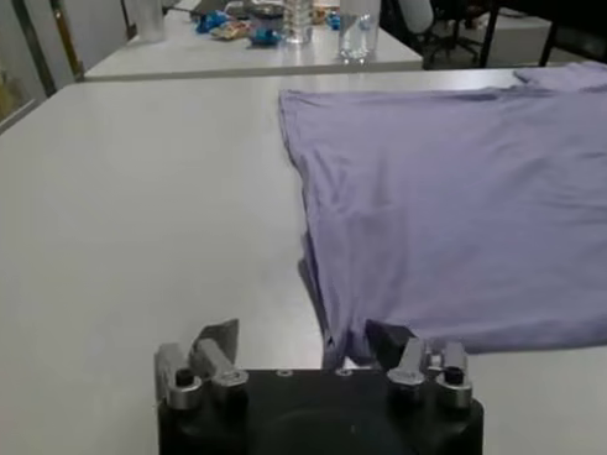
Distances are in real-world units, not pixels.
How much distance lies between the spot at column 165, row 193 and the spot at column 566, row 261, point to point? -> approximately 315 mm
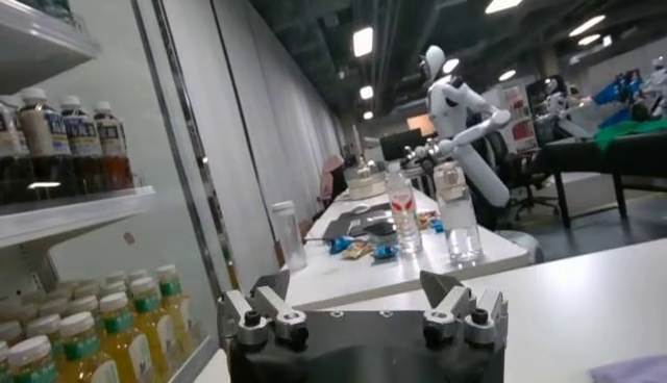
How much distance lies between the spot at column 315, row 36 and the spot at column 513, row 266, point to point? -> approximately 5628 mm
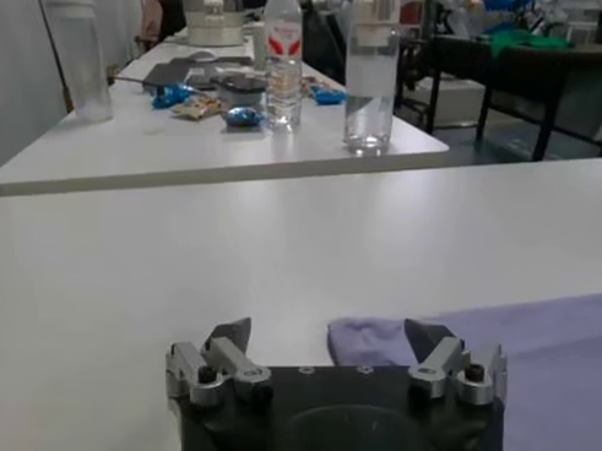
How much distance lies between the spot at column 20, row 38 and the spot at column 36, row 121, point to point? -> approximately 403 mm
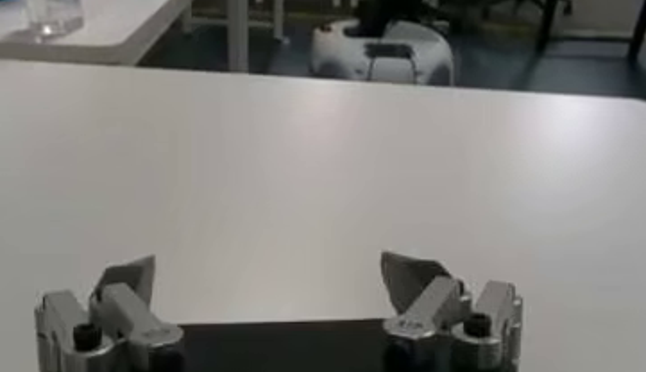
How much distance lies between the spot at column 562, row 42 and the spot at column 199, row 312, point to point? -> approximately 3347 mm
